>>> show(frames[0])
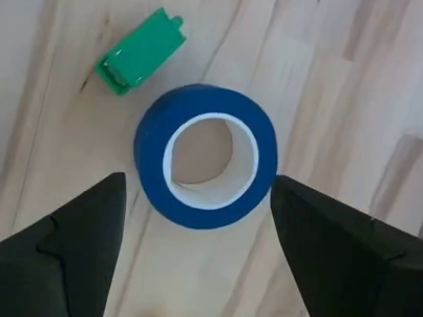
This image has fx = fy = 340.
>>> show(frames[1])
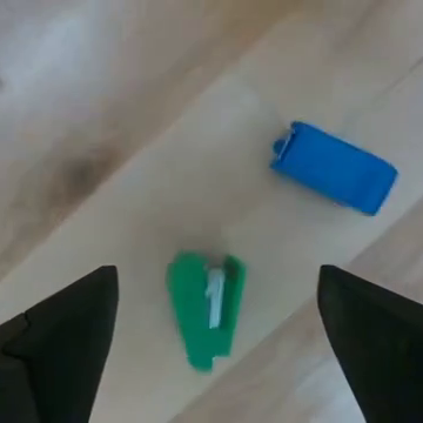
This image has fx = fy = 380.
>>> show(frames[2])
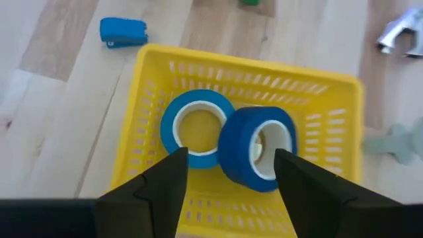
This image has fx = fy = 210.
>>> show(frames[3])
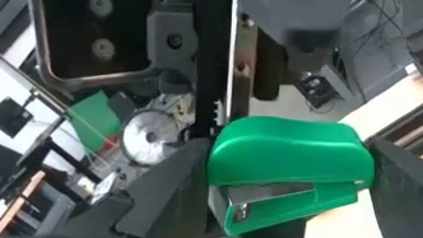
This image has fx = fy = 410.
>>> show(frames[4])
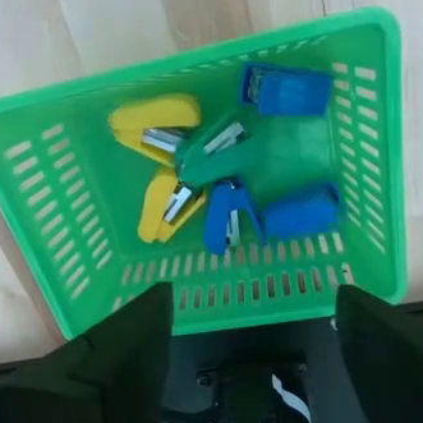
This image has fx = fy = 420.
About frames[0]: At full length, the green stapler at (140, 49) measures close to 40 mm.
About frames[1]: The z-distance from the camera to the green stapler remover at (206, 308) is 128 mm.
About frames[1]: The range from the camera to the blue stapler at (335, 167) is 121 mm.
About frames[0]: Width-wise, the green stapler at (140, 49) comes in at 17 mm.
